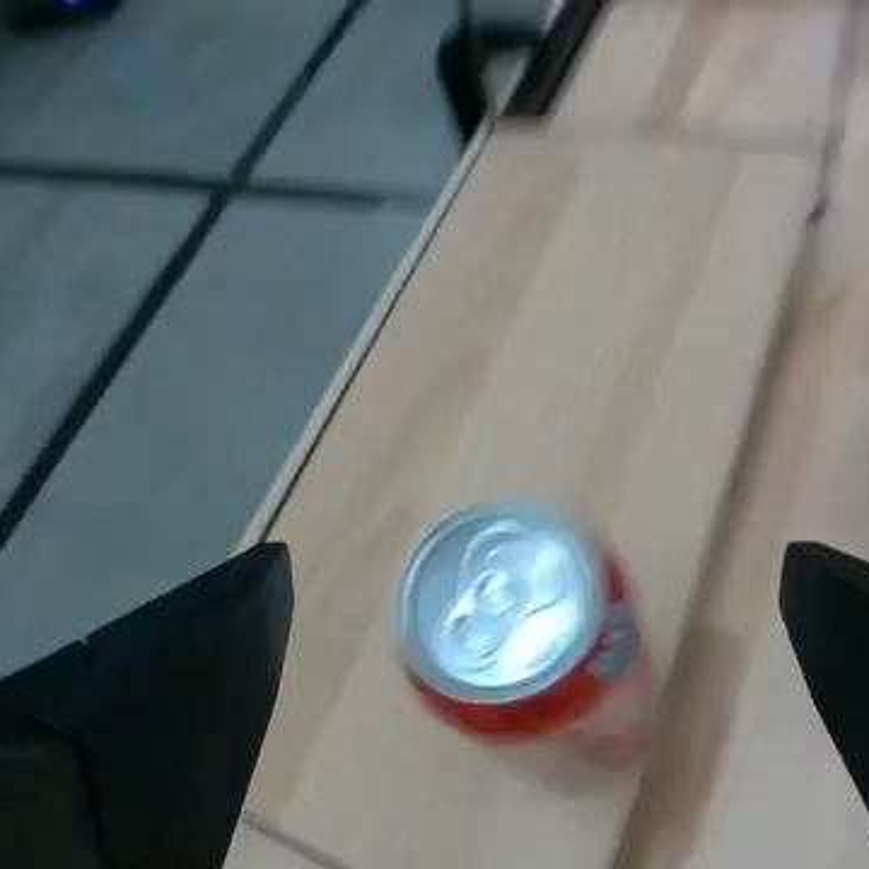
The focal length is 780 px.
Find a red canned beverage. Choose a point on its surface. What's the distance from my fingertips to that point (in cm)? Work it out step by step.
Where the fingertips would meet: pixel (537, 578), depth: about 11.0 cm
Red canned beverage: pixel (520, 638), depth: about 20.6 cm
Forward = object depth - fingertip depth = 20.6 - 11.0 = 9.6 cm
Right of the fingertips: about 0.4 cm
Down from the fingertips: about 3.3 cm
Total distance = sqrt(forward^2 + right^2 + down^2) = sqrt(9.6^2 + 0.4^2 + 3.3^2) = 10.2 cm
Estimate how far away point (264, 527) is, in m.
0.397
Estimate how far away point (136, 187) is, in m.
2.221
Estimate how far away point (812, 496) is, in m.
0.360
